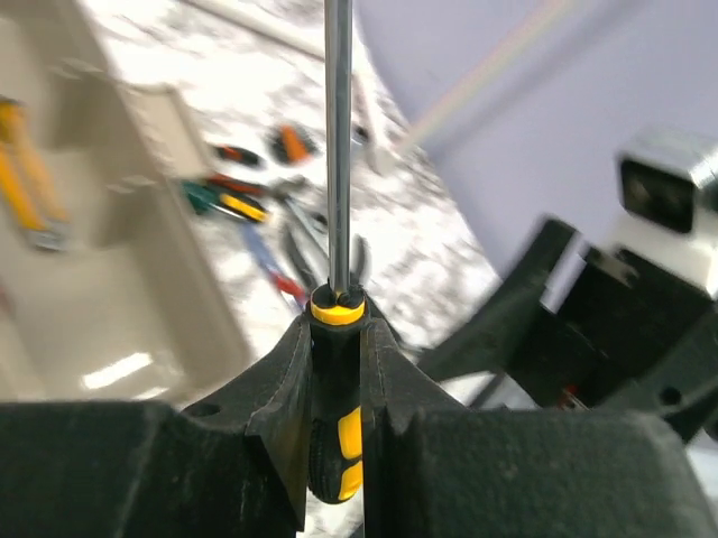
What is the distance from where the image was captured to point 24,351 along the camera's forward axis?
0.323 m

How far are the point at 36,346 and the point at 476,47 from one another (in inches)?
27.01

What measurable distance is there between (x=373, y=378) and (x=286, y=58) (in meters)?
0.648

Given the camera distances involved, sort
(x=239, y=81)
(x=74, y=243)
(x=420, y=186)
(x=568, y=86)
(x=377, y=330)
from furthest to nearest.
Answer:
(x=420, y=186) → (x=568, y=86) → (x=239, y=81) → (x=74, y=243) → (x=377, y=330)

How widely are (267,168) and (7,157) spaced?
0.833ft

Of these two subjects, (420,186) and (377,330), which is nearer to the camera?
(377,330)

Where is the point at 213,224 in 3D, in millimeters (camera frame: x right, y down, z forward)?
(-157, -53, 464)

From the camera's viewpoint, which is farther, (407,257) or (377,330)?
(407,257)

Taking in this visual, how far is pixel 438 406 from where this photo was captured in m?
0.075

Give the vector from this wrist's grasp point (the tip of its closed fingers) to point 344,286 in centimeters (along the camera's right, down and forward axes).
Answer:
(0.1, -1.5, -1.7)

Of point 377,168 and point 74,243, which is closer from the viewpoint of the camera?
point 74,243

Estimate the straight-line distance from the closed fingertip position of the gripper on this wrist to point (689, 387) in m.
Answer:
0.144

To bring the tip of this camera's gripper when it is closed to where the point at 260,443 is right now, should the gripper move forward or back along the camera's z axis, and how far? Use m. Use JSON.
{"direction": "back", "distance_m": 0.086}

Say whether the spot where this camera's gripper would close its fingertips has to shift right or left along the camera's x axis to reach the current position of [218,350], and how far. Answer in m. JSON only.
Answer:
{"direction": "left", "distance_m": 0.104}

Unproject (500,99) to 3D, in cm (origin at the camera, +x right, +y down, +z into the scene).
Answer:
(21.7, -27.5, 68.4)

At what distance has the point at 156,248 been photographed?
36.1 cm

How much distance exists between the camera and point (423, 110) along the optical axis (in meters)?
0.773

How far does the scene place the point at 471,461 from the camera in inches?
1.23

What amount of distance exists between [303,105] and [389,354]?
0.582 meters

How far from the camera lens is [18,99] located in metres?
0.386

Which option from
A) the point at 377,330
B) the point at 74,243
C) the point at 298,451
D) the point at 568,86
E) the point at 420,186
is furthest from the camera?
the point at 420,186

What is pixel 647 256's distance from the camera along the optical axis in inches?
8.77

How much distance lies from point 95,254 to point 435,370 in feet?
1.030

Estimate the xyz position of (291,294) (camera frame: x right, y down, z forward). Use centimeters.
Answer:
(-7.8, 2.2, 48.7)

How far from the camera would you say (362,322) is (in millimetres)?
132

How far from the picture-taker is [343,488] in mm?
158

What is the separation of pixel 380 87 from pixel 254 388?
29.80 inches
